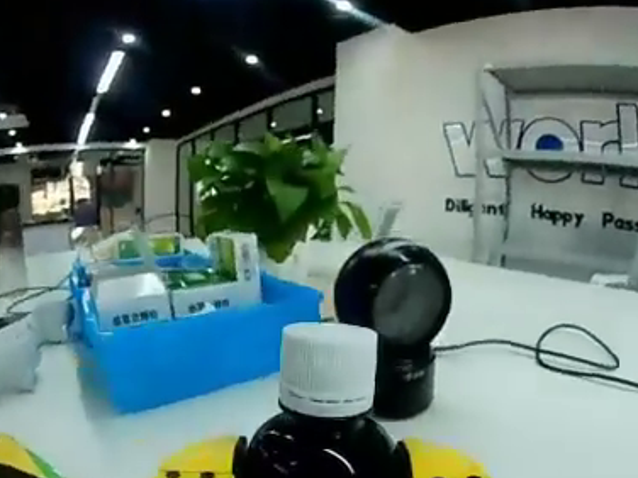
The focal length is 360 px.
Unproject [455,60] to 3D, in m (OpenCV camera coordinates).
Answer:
(1.102, -1.513, 2.563)

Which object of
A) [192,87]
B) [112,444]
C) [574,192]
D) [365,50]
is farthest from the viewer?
[192,87]

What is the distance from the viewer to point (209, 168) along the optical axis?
599 millimetres

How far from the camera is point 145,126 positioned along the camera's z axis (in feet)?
19.264

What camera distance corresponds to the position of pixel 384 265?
0.258 m

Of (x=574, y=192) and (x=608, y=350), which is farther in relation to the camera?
(x=574, y=192)

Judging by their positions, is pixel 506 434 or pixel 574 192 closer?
pixel 506 434

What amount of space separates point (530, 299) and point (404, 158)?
2.451m

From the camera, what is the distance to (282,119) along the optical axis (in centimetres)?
469.8

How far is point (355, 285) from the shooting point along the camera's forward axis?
264mm

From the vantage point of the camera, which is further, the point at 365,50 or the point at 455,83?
the point at 365,50

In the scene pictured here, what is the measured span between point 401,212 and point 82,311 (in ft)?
9.392

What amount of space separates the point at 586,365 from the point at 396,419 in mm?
253

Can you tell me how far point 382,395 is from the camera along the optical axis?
0.833 ft

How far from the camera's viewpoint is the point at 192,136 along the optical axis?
6.314 meters

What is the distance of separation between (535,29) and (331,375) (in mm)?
3046

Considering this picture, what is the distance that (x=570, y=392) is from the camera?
262 mm

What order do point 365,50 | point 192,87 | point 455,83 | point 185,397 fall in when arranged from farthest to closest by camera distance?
point 192,87
point 365,50
point 455,83
point 185,397

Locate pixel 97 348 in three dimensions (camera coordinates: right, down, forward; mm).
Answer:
(-172, 80, 229)

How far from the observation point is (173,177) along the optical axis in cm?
640.1

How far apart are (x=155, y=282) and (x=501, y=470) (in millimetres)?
331

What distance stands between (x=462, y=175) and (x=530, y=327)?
2.373 m

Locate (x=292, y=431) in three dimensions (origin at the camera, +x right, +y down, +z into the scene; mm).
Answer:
(-8, 52, 88)
